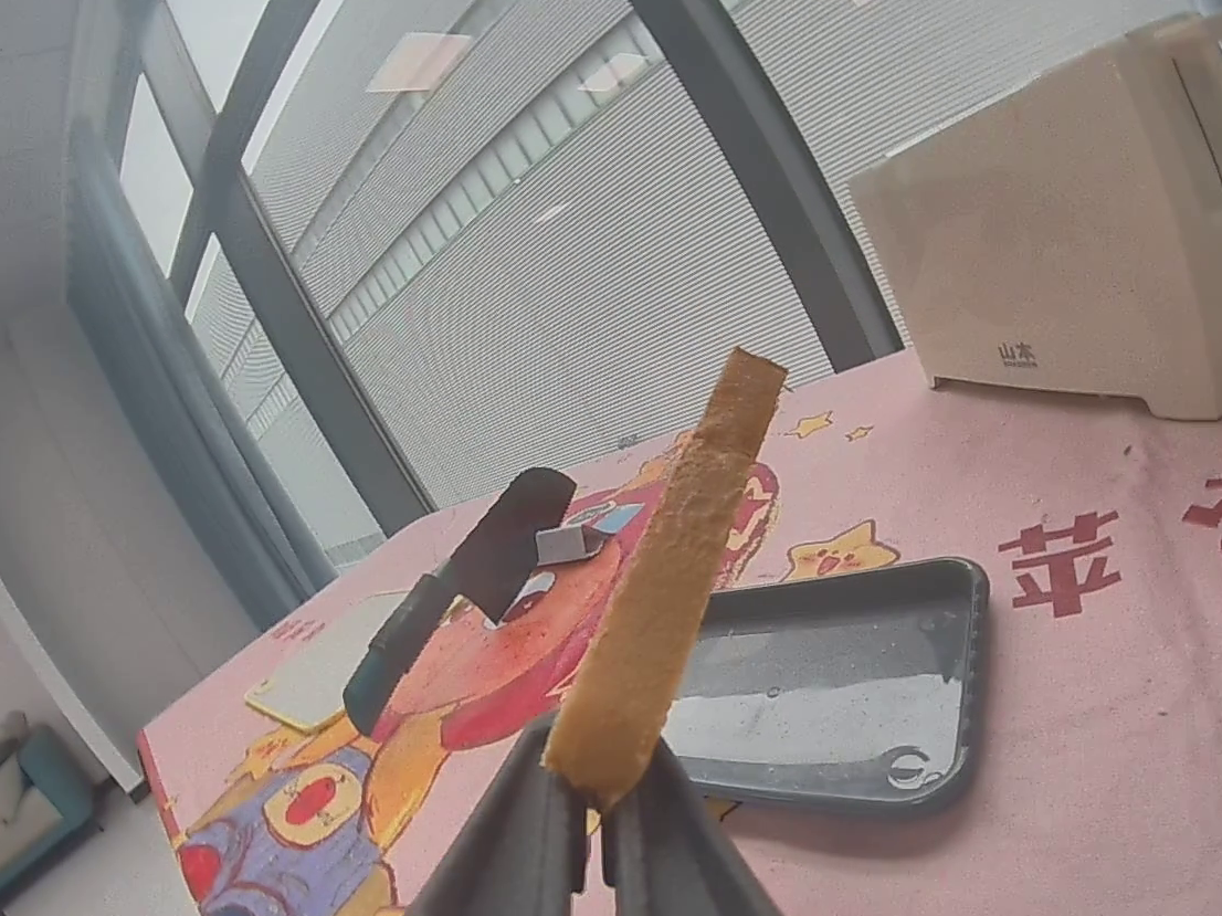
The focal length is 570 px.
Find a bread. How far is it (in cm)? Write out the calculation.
Pixel: (665, 586)
Endpoints: (631, 561), (710, 597)
Span in pixels = sqrt((710 - 631)**2 + (597 - 561)**2) = 87 px
Actual span ~ 1.1 cm
Distance from the camera = focal length * actual span / span in pixels = 570 * 1.1 / 87 = 7.2 cm
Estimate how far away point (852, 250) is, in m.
0.76
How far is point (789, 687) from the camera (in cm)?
19.8
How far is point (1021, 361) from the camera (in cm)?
27.1
